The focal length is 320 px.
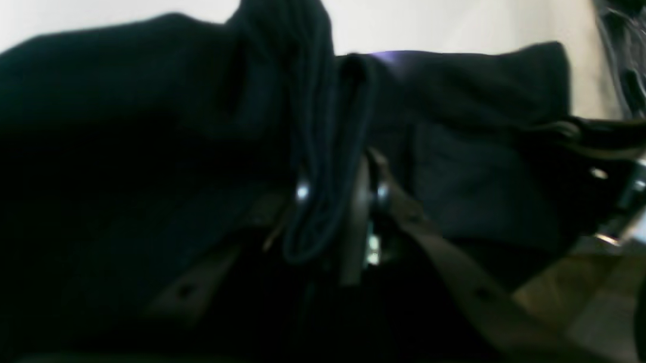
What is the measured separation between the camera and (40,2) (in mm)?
134

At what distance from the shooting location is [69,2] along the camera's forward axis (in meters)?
0.139

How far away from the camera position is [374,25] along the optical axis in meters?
0.225

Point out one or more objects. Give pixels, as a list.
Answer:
- T-shirt (309, 150)

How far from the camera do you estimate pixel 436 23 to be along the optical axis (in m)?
0.255

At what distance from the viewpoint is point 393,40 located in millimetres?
232

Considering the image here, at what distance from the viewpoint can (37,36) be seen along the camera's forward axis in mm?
127
